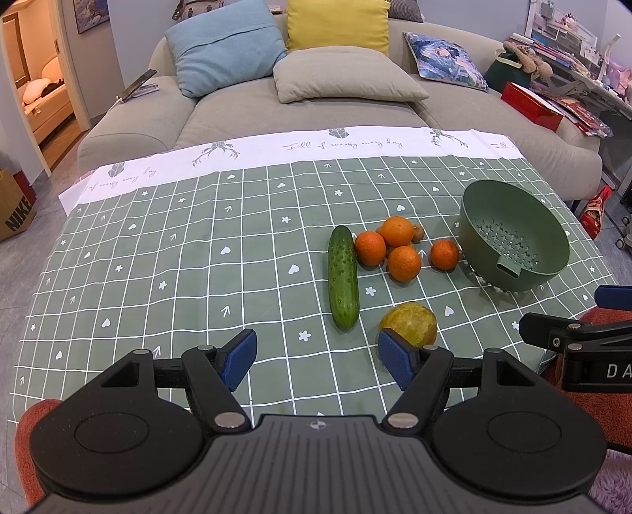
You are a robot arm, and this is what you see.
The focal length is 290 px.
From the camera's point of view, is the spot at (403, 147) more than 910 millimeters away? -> No
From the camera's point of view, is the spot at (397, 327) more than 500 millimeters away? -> No
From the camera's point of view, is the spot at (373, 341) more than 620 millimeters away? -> No
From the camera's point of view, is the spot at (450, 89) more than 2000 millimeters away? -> No
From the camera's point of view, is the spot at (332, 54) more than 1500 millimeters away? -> No
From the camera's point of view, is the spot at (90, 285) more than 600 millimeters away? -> No
